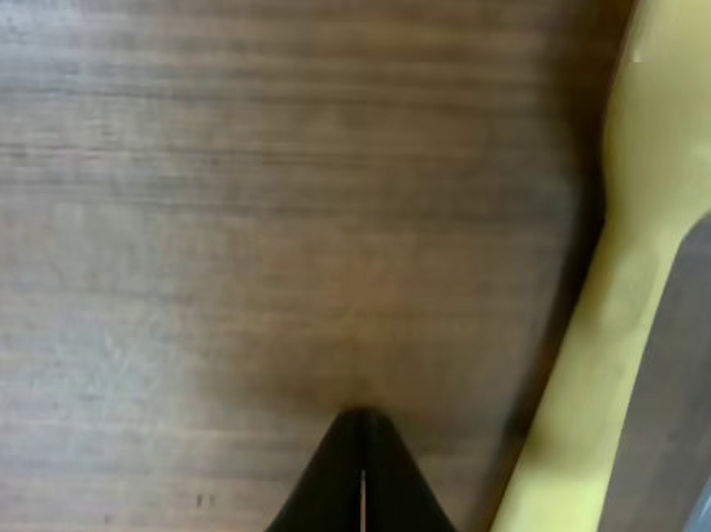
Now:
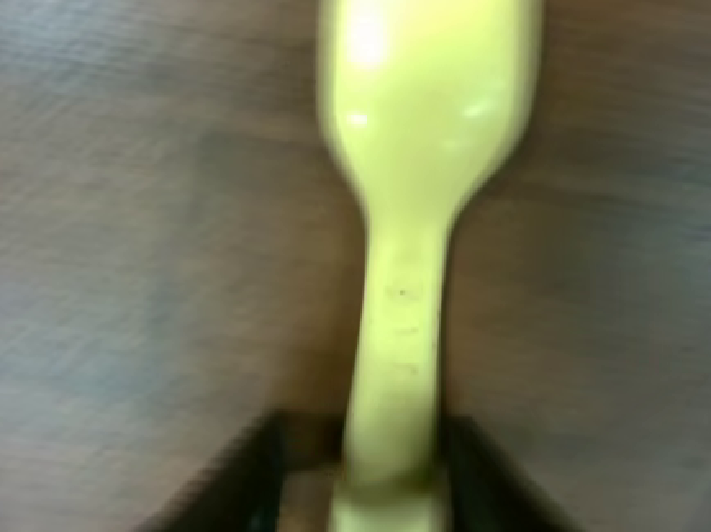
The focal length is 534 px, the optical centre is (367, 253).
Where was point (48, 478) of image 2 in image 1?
out of view
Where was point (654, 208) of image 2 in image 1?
out of view
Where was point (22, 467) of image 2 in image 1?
out of view
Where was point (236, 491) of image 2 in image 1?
on the gripper
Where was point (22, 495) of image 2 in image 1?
out of view
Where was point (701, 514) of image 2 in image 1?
out of view
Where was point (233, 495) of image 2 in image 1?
on the gripper
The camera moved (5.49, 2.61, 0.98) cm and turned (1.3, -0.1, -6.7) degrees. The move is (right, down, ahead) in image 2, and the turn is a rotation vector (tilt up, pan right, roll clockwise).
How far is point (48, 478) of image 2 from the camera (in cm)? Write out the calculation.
In image 1: out of view, so can't triangulate
Depth ~ 9.8 cm
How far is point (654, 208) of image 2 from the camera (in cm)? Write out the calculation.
In image 1: out of view, so can't triangulate
Depth ~ 8.5 cm
